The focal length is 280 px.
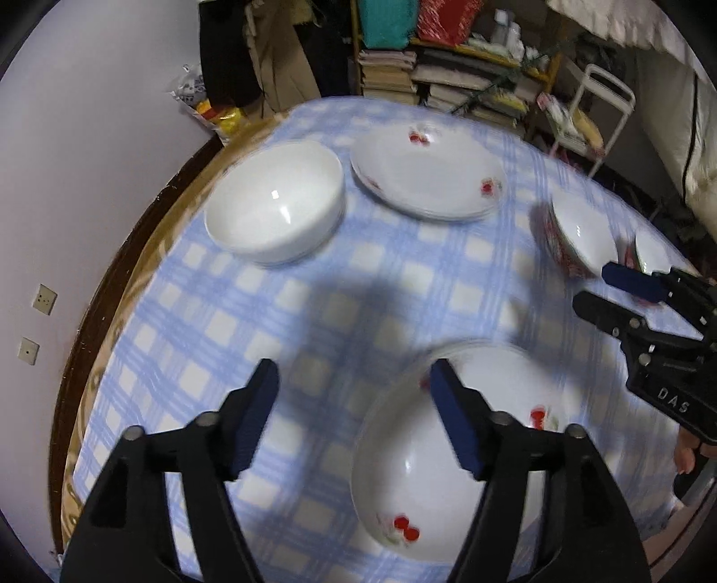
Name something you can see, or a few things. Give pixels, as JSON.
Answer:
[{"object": "white cherry-print plate", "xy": [448, 454]}]

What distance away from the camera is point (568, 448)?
55 mm

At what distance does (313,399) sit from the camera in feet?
0.692

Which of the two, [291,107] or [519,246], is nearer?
[519,246]

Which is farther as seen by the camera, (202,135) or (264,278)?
(202,135)

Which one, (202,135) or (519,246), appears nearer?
(519,246)

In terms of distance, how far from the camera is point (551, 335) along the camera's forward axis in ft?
0.723

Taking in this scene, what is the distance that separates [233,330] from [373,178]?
22.2cm

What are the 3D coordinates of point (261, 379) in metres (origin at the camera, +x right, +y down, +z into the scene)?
(-0.033, 0.031, 0.092)

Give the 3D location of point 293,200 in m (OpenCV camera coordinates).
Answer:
(-0.068, -0.102, 0.290)

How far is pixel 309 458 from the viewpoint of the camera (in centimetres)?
19.2

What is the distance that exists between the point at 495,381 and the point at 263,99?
1079 mm

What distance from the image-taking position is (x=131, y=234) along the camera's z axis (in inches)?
30.81

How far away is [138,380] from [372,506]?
26.2cm

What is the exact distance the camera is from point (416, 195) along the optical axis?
29.1 cm

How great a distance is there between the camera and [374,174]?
30.3 cm

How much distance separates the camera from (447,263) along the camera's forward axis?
0.833ft

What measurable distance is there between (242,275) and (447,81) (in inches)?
37.21
